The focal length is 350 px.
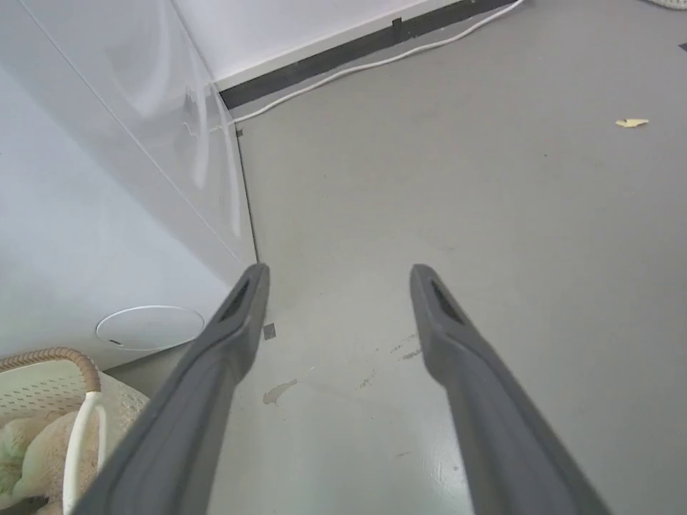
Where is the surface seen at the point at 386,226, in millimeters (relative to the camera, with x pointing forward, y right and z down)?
(517, 62, -46)

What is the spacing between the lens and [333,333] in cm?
45.0

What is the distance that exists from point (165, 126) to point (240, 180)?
0.265 m

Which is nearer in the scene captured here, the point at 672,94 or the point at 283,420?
the point at 283,420

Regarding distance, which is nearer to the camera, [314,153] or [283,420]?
[283,420]

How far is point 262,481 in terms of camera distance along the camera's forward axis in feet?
1.236

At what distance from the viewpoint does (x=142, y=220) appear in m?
0.263

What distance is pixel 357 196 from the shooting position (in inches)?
21.96

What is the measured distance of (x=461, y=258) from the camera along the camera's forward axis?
18.46 inches

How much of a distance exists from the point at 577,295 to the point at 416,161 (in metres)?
0.298

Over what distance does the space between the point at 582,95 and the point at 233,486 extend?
0.751m

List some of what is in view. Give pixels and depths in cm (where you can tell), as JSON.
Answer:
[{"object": "basket", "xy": [16, 361], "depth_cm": 33.2}, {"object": "white cord", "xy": [375, 64]}, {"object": "washing machine", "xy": [16, 179], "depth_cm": 20.7}]

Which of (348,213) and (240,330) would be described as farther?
(348,213)

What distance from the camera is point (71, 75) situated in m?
0.211

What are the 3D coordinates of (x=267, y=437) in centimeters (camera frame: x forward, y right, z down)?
(40.0, -8.8, 20.8)

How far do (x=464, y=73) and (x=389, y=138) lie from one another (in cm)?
20.6

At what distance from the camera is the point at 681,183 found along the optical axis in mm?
457

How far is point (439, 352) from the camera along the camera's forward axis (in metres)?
0.086
